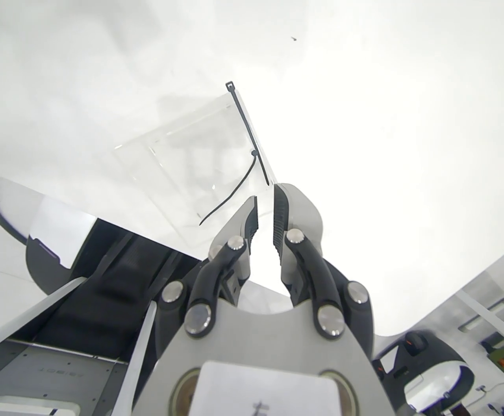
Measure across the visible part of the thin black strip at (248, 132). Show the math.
Physical size: about 9.8 cm
Edges: (228, 82), (269, 184)
Apparent size = sqrt((269 - 228)^2 + (184 - 82)^2) = 110 px
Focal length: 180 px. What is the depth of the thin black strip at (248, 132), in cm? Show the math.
Depth = focal length * physical size / apparent size = 180 * 9.8 / 110 = 16.0 cm
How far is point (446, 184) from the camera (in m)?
0.214
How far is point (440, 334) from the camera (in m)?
1.563
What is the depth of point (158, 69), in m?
0.137
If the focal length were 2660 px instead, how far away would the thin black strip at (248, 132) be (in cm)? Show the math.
Depth = focal length * physical size / apparent size = 2660 * 9.8 / 110 = 237.0 cm
